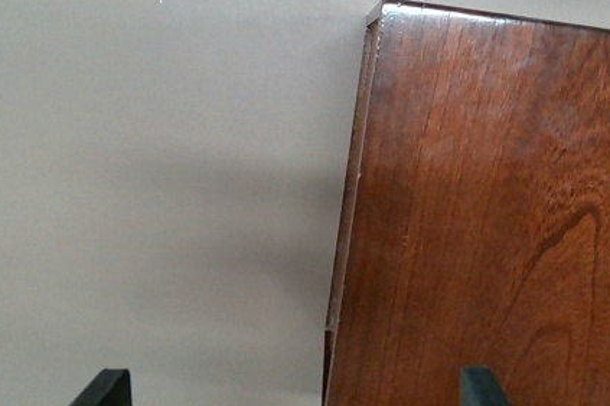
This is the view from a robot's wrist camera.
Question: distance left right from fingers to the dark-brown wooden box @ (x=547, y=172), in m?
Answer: 0.151 m right

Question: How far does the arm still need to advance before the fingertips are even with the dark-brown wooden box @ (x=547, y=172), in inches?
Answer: 8.2 in

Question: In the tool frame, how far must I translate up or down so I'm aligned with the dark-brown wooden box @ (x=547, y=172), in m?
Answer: 0.046 m up

